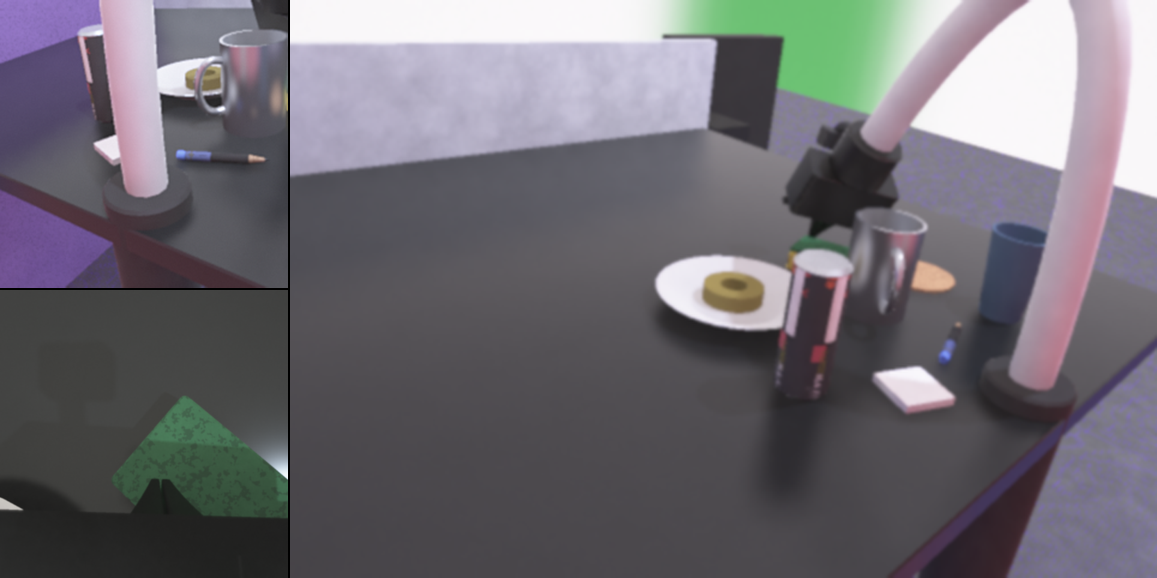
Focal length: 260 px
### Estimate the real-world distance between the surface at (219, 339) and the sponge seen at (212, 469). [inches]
3.1 in

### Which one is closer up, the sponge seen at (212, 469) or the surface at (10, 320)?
The sponge seen at (212, 469)

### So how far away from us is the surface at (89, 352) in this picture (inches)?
6.5 in

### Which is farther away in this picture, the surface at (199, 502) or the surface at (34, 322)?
The surface at (34, 322)

